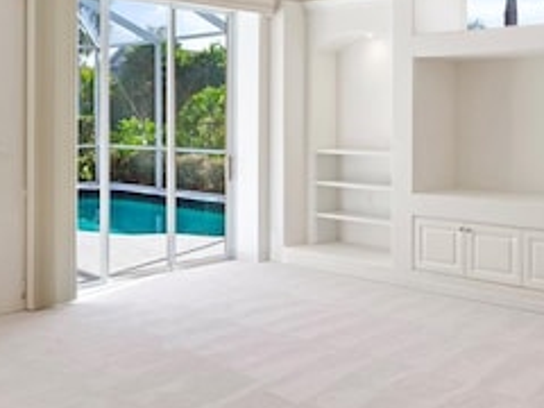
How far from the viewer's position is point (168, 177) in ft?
21.4

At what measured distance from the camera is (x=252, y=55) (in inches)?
267

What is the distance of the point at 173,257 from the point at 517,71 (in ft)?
11.5

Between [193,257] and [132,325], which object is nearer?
[132,325]

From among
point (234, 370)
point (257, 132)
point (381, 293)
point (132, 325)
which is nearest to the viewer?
point (234, 370)

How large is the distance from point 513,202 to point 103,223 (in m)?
3.34

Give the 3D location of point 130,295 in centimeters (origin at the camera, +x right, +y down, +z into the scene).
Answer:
(-113, 71, 564)

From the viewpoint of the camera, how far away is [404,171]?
596 centimetres

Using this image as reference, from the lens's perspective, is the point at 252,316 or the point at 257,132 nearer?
the point at 252,316

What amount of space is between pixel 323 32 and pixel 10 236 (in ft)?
11.6

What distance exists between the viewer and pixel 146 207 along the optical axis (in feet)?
22.5

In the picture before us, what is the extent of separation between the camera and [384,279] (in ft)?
20.1

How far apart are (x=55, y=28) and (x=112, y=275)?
2279 millimetres

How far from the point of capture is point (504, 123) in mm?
6041

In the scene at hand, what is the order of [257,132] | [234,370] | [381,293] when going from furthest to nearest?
[257,132]
[381,293]
[234,370]

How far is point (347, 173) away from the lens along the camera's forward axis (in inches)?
281

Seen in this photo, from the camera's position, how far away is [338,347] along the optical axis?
445cm

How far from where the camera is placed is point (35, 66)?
5.06 meters

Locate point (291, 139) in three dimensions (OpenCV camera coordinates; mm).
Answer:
(186, -651, 6856)

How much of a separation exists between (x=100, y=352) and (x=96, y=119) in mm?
2354

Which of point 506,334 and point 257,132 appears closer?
point 506,334

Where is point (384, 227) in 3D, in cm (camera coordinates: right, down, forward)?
(108, 21, 684)

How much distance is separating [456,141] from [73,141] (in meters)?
3.36
